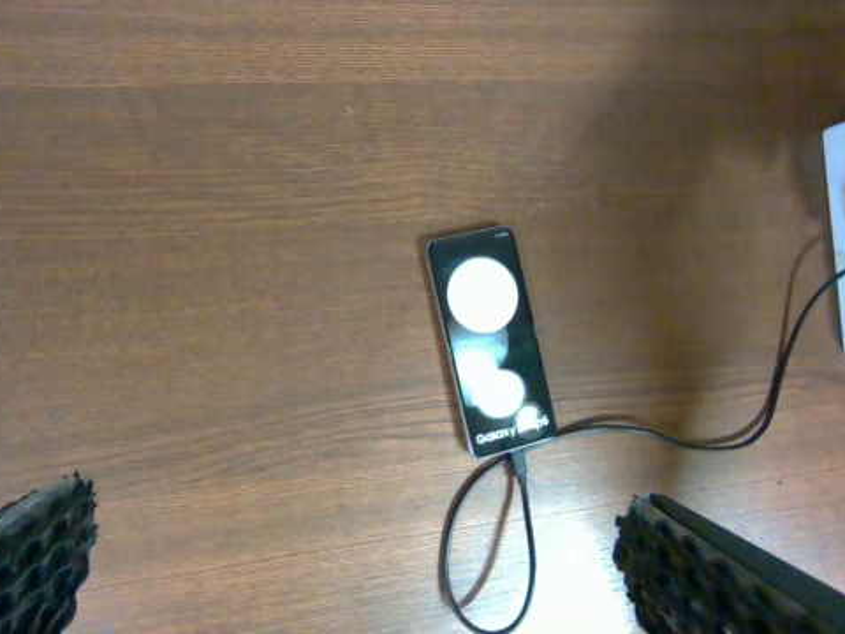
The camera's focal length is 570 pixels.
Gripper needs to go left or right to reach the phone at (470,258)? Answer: Looks like right.
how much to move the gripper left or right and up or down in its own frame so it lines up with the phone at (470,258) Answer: The gripper should go 7.6 centimeters right and 7.6 centimeters down.
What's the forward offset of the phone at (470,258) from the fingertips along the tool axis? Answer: Approx. 33.4 centimeters.
